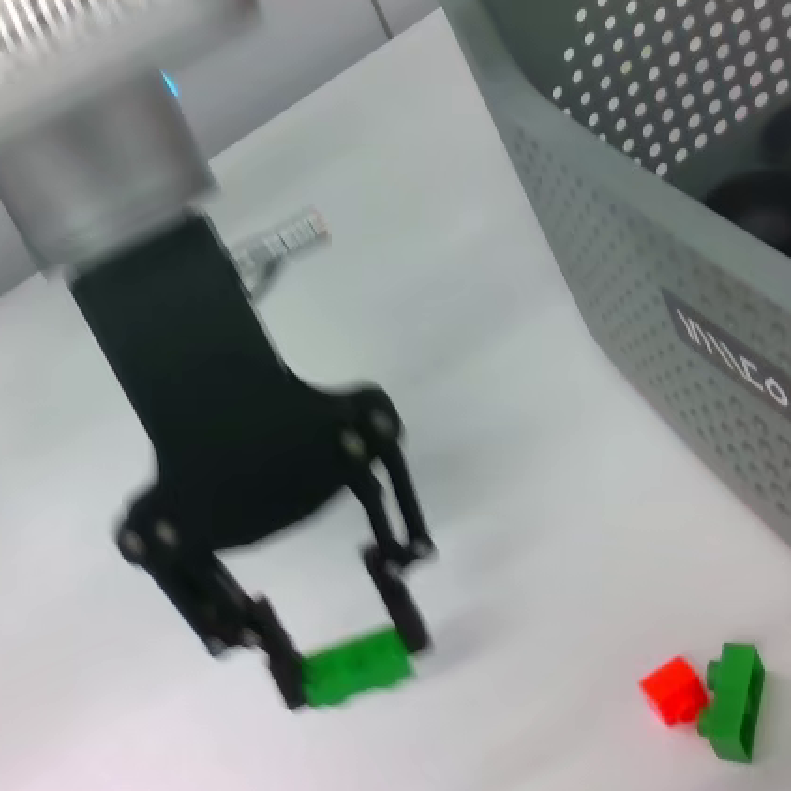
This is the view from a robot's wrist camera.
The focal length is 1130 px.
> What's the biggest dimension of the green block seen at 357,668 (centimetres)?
About 3.6 centimetres
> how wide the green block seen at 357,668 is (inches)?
About 0.7 inches
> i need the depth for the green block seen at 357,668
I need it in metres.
About 0.376 metres
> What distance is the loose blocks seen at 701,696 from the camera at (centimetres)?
About 34.3 centimetres
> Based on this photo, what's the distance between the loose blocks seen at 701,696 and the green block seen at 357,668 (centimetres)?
About 10.5 centimetres
